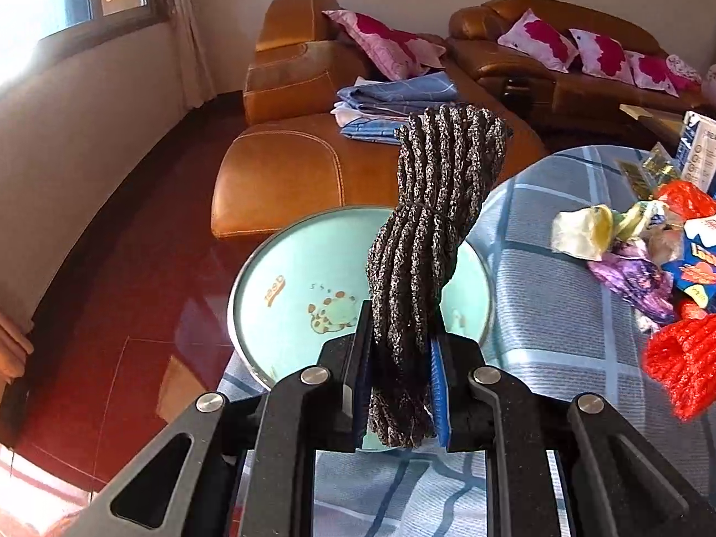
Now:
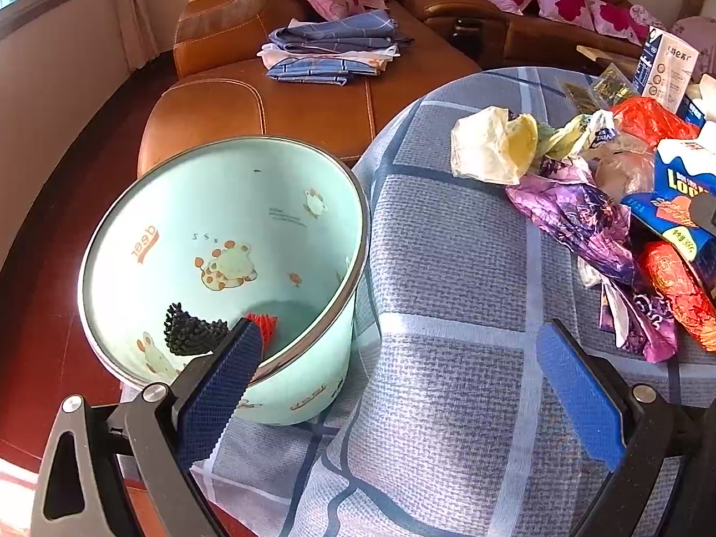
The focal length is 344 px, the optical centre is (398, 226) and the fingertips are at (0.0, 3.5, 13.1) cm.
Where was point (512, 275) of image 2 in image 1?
[594, 322]
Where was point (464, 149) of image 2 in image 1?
[564, 234]
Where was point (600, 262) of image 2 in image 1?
[651, 313]
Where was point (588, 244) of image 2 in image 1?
[643, 300]
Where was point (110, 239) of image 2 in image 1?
[250, 285]
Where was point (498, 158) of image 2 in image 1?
[589, 243]
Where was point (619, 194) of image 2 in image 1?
[664, 263]
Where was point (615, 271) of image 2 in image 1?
[661, 318]
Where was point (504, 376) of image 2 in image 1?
[595, 387]
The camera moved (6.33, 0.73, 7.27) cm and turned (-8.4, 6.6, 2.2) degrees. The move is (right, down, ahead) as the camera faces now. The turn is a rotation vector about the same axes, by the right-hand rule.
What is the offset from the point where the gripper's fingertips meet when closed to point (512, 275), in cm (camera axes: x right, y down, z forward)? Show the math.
Match in image 1: (594, 322)
Lens distortion: too large to triangulate
Depth ≈ 17.3 cm
Right of the camera ≈ 6.0 cm
Down from the camera ≈ 2.6 cm
From the fingertips = (right, down, depth) - fingertips = (6.0, 2.6, 17.3) - (0.0, 3.5, 13.1) = (6.0, -0.9, 4.2) cm
Would closing now pinch that exact spot? no
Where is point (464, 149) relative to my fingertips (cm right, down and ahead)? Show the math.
Match in image 1: (564, 234)
Lens distortion: too large to triangulate
Depth ≈ 18.7 cm
Right of the camera ≈ 3.7 cm
Down from the camera ≈ -4.3 cm
From the fingertips = (right, down, depth) - fingertips = (3.7, -4.3, 18.7) - (0.0, 3.5, 13.1) = (3.7, -7.8, 5.6) cm
Would closing now pinch that exact spot? no
